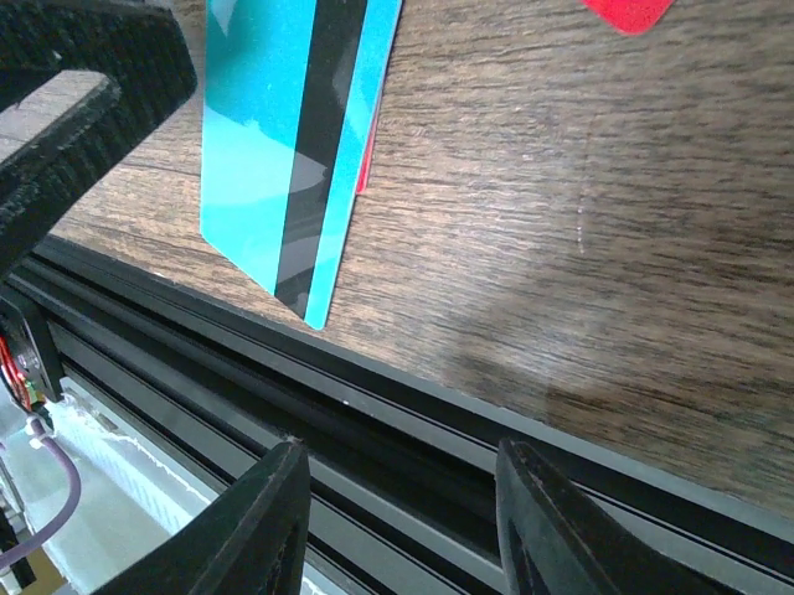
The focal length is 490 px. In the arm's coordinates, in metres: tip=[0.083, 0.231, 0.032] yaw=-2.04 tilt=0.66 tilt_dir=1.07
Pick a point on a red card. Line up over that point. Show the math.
Red card: pixel (633, 17)
Going straight down, the gripper lands at: (461, 417)
Gap right in the picture ≈ 0.023 m
Gap up in the picture ≈ 0.078 m
Picture right, in the arm's axes = (cos(yaw), sin(yaw)) = (cos(-2.04), sin(-2.04)) = (-0.452, -0.892)
Picture up, in the arm's axes = (-sin(yaw), cos(yaw)) = (0.892, -0.452)
Move = gap right × picture right + gap up × picture up = 0.023 × (-0.452, -0.892) + 0.078 × (0.892, -0.452) = (0.059, -0.056) m
New position = tip + move = (0.083, 0.231) + (0.059, -0.056) = (0.142, 0.175) m
Length of the move = √(0.059² + (-0.056)²) = 0.081 m
Lined up already (within 0.02 m)? 0.081 ≥ 0.02, so no
